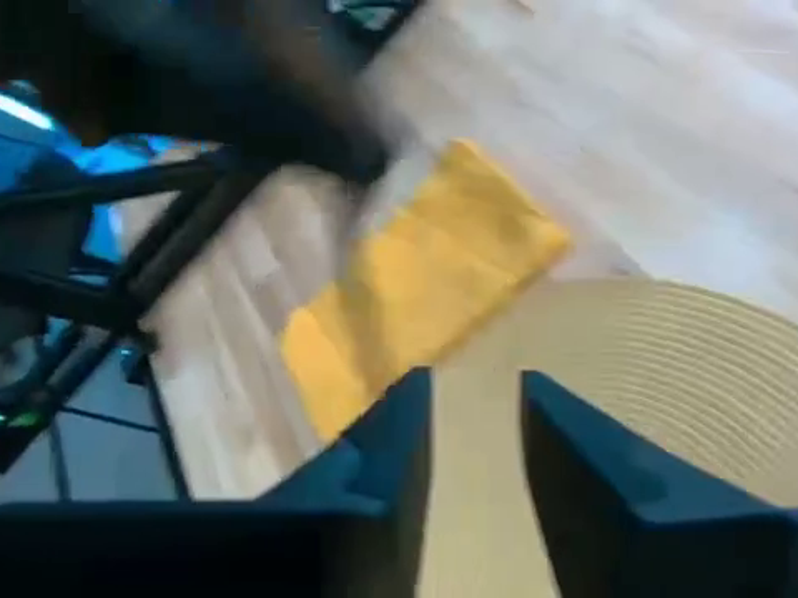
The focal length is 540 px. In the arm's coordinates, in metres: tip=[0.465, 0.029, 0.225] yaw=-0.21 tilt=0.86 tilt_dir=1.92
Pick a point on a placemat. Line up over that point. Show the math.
Placemat: pixel (694, 399)
Going straight down, the gripper lands at: (669, 456)
Offset right in the image ≈ 0.016 m
Offset up in the image ≈ 0.029 m
Image right, in the arm's axes = (cos(yaw), sin(yaw)) = (cos(-0.21), sin(-0.21)) = (0.978, -0.208)
Image up, in the arm's axes = (-sin(yaw), cos(yaw)) = (0.208, 0.978)
Move = offset right * image right + offset up * image up = 0.016 * (0.978, -0.208) + 0.029 * (0.208, 0.978) = (0.022, 0.025) m
Target = tip + move = (0.465, 0.029) + (0.022, 0.025) = (0.487, 0.054) m
Distance to move = sqrt(0.022^2 + 0.025^2) = 0.033 m
Lined up before the move (within 0.02 m)? 0.033 >= 0.02, so no
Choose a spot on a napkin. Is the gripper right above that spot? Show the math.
Napkin: pixel (419, 291)
Going straight down, the gripper lands at: (669, 456)
Offset right in the image ≈ -0.154 m
Offset up in the image ≈ 0.122 m
Image right, in the arm's axes = (cos(yaw), sin(yaw)) = (cos(-0.21), sin(-0.21)) = (0.978, -0.208)
Image up, in the arm's axes = (-sin(yaw), cos(yaw)) = (0.208, 0.978)
Move = offset right * image right + offset up * image up = -0.154 * (0.978, -0.208) + 0.122 * (0.208, 0.978) = (-0.125, 0.151) m
Target = tip + move = (0.465, 0.029) + (-0.125, 0.151) = (0.340, 0.180) m
Distance to move = sqrt((-0.125)^2 + 0.151^2) = 0.196 m
Lined up (within 0.02 m)? 0.196 >= 0.02, so no
